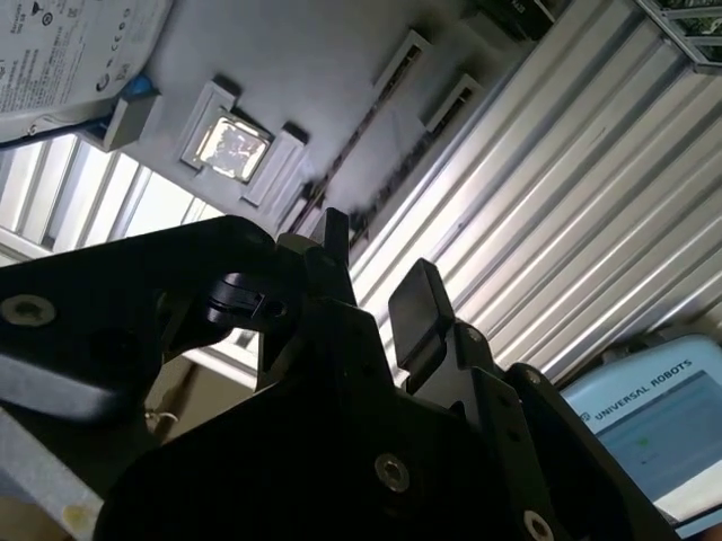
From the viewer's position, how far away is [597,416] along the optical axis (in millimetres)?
352

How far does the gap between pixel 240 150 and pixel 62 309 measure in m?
0.22

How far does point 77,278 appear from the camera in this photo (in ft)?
0.24

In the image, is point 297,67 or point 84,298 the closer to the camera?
point 84,298

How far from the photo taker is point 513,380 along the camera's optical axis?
11.0 cm

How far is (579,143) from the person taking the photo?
280mm

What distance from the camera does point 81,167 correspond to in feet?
0.96

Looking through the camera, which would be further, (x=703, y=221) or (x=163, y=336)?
(x=703, y=221)

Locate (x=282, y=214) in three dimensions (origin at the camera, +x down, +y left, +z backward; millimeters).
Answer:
(-36, 51, -293)

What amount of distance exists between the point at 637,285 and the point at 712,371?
81 millimetres

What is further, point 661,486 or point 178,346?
point 661,486

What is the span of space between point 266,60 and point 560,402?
23.3cm

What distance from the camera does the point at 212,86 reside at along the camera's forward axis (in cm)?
25.0

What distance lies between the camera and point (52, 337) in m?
0.06

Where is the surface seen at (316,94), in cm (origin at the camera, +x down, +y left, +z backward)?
(-10.3, 2.6, -26.0)

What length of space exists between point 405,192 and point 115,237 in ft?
0.68

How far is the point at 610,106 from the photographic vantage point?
26.9 cm
